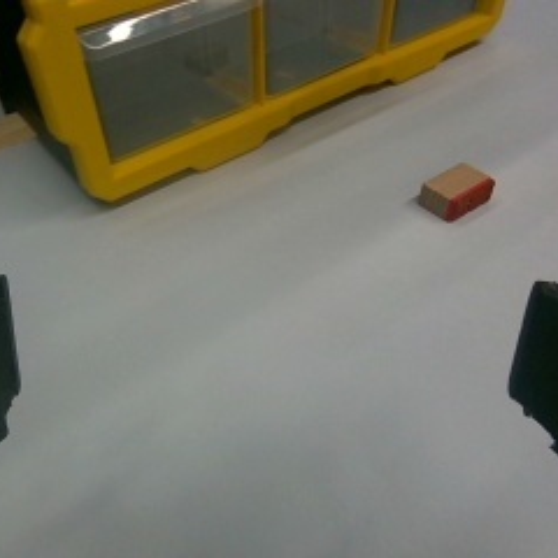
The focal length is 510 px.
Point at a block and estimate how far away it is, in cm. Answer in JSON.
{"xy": [456, 189], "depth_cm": 28.7}
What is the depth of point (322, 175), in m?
0.333
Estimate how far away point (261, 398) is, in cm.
22.3
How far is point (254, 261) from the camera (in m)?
0.283
